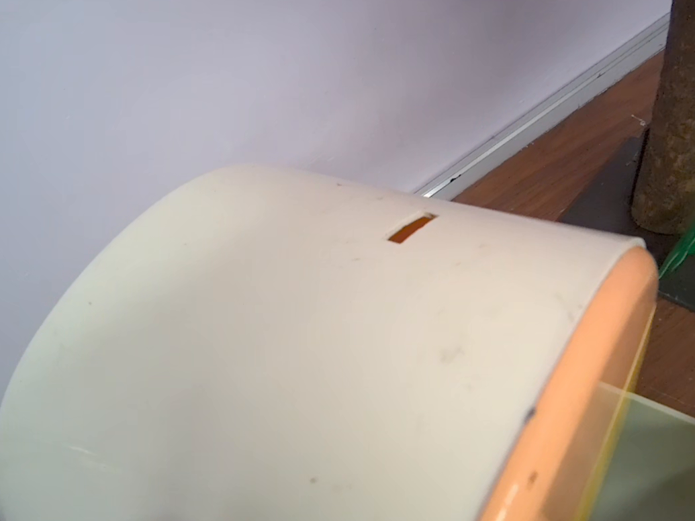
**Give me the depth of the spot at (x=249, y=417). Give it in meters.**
0.105 m

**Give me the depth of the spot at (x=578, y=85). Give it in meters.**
0.493 m

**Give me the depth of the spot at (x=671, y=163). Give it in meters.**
0.316 m

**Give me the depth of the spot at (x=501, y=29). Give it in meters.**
0.422 m

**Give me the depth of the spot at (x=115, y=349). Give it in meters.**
0.152 m

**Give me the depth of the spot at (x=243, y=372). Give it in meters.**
0.116 m

